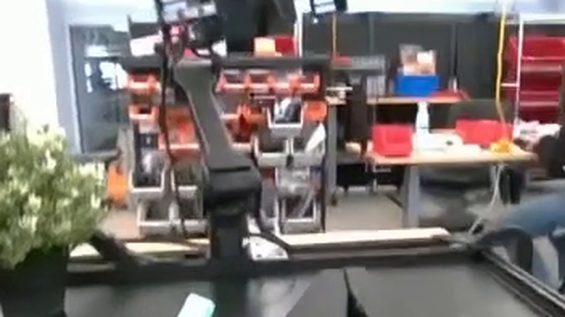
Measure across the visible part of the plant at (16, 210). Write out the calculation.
Real size ≈ 13.2 cm
Edge pixels: (15, 133), (17, 263)
Apparent size = √((17 − 15)² + (263 − 133)²) = 130 px
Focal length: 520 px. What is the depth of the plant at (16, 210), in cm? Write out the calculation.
Distance from the camera = focal length × real size / apparent size = 520 × 13.2 / 130 = 52.8 cm
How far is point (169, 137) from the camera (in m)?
2.16
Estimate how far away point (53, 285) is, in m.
0.56
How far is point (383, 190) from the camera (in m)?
3.71
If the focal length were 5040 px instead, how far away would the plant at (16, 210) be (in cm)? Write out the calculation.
Distance from the camera = focal length × real size / apparent size = 5040 × 13.2 / 130 = 511.8 cm
